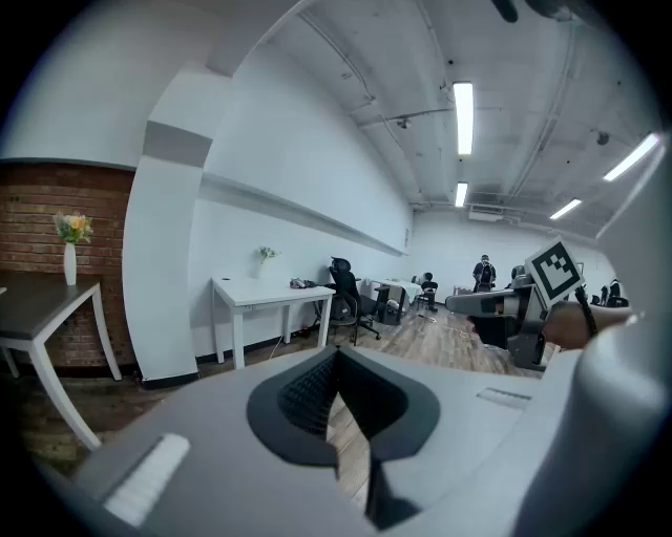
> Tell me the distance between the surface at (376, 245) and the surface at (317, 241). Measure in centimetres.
168.7 cm.
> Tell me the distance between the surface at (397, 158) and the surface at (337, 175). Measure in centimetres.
178.1 cm.
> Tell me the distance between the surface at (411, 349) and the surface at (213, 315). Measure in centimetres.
219.9 cm.
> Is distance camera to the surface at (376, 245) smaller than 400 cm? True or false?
True.
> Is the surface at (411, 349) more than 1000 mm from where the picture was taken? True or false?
True.
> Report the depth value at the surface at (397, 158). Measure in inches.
103.6 in.
